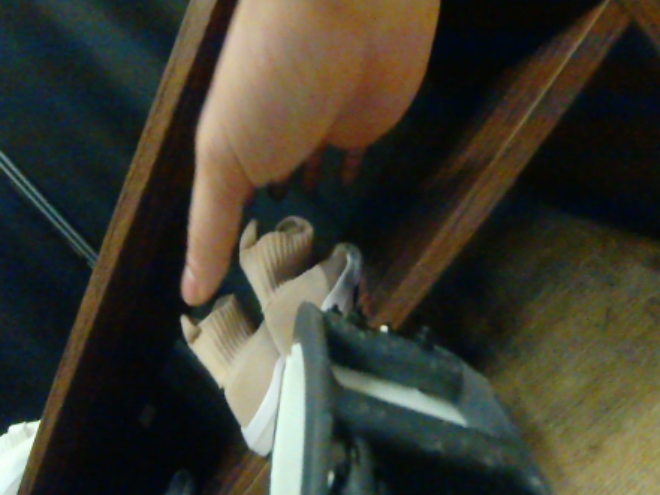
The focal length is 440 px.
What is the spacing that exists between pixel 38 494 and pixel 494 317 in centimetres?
33.6

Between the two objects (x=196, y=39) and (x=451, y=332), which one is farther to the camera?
(x=451, y=332)

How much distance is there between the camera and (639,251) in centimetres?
25.7

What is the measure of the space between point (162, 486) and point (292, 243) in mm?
256

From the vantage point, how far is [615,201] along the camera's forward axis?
263mm

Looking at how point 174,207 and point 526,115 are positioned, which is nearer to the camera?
point 526,115

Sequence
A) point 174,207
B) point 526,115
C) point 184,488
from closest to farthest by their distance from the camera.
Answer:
point 526,115 → point 174,207 → point 184,488

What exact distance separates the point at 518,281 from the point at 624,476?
13.8 centimetres

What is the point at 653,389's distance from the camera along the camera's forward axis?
0.700ft

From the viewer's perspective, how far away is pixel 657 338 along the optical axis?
0.224 metres

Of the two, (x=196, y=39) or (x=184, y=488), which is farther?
(x=184, y=488)

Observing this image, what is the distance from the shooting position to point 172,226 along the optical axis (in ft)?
0.787

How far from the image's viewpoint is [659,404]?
0.208 meters

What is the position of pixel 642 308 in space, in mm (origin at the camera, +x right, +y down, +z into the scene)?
(157, 31, 238)

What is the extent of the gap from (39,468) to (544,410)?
12.05 inches

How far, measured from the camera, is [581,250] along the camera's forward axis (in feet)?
0.955

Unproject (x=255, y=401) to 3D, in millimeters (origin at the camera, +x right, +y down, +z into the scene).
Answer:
(-39, 78, 212)

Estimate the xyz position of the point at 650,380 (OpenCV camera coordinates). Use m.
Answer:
(0.145, 0.061, 0.217)

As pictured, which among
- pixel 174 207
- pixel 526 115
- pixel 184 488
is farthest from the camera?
pixel 184 488

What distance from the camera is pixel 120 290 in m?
0.232

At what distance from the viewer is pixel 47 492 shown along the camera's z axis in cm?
28.3

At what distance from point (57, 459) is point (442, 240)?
28.8 centimetres

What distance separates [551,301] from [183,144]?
0.793 feet
